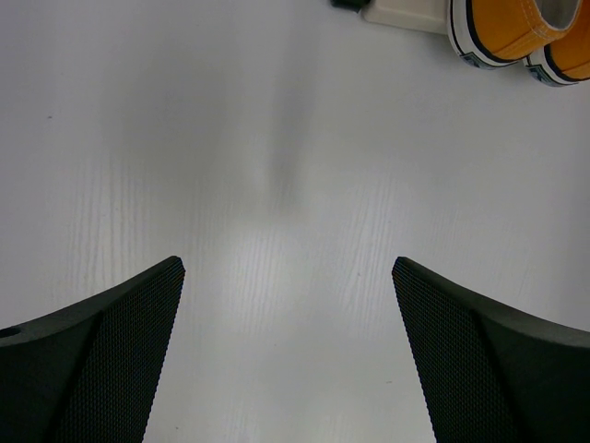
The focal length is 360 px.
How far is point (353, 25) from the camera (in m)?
0.289
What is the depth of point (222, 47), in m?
0.276
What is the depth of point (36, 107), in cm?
26.2
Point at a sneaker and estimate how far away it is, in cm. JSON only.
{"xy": [492, 32], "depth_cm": 24.1}
